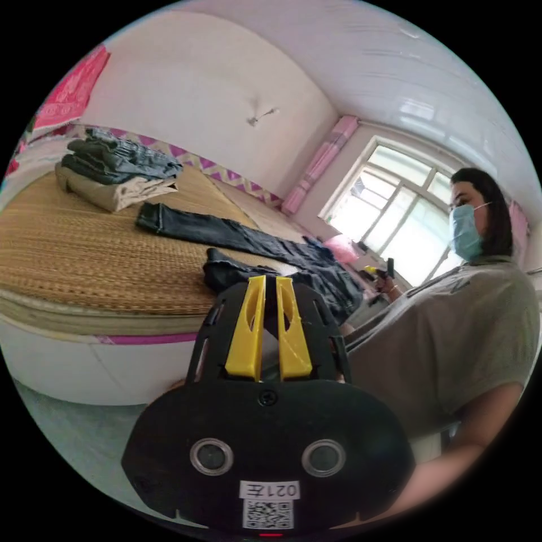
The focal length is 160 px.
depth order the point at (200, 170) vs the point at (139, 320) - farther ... the point at (200, 170)
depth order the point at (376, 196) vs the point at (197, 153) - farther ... the point at (376, 196)
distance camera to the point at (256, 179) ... 2.90 meters
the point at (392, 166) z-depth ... 2.15 meters
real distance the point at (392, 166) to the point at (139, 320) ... 3.95 meters
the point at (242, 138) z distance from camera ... 2.12 meters
